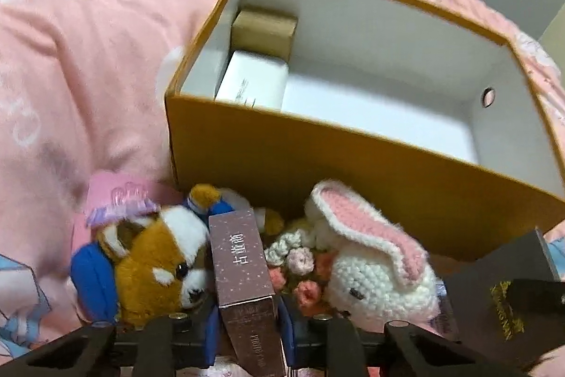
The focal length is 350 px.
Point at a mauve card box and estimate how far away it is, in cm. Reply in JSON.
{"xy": [244, 283], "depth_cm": 13.8}
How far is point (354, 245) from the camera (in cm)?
18.2
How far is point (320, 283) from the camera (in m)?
0.203
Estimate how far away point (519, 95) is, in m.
0.256
